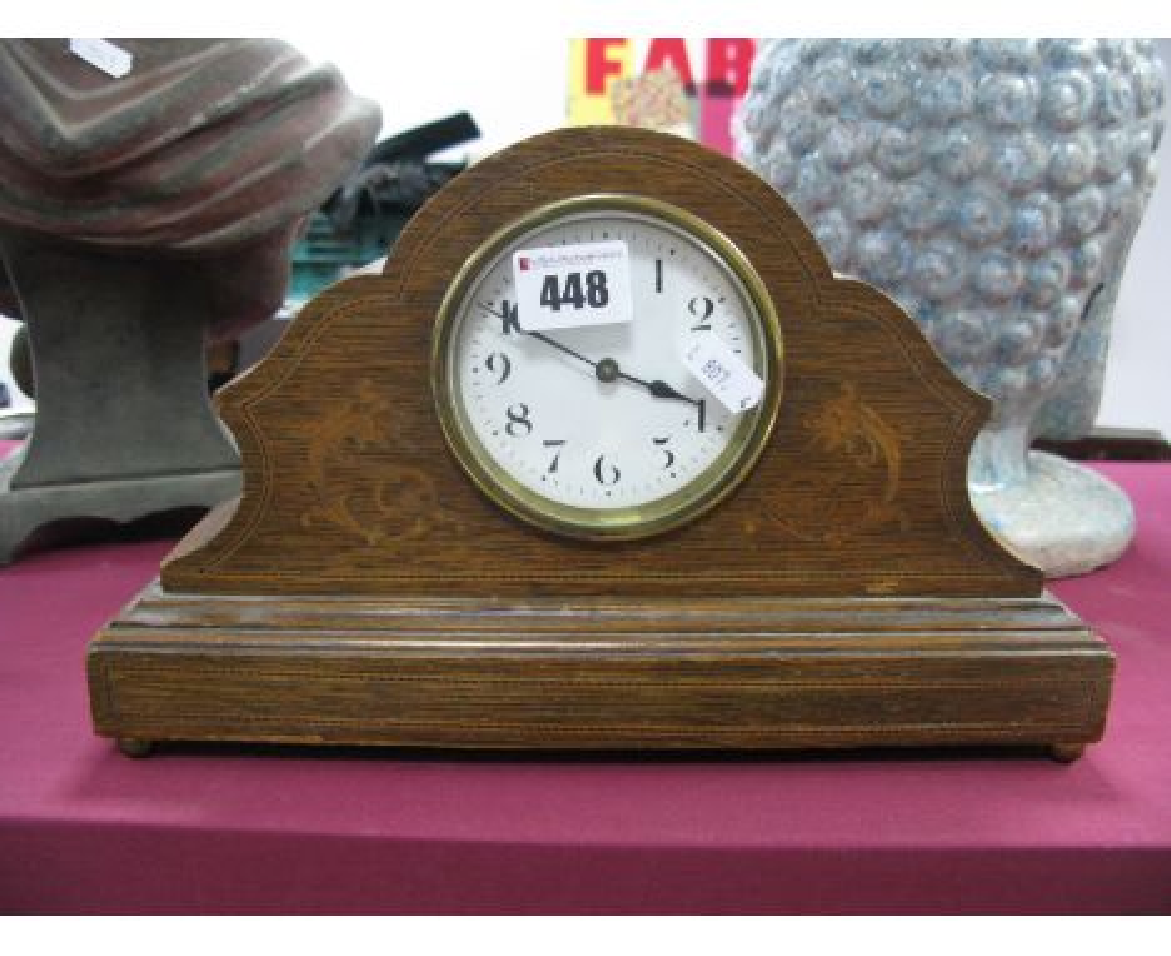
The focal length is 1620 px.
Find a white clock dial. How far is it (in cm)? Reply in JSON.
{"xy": [604, 379], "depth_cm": 48.4}
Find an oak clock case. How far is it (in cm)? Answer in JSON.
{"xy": [591, 579], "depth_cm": 49.2}
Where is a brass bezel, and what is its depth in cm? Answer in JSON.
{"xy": [631, 514], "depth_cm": 48.8}
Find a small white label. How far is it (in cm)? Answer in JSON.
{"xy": [571, 286], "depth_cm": 47.5}
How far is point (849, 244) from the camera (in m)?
0.588
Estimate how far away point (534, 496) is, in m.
0.486
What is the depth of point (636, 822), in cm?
46.3
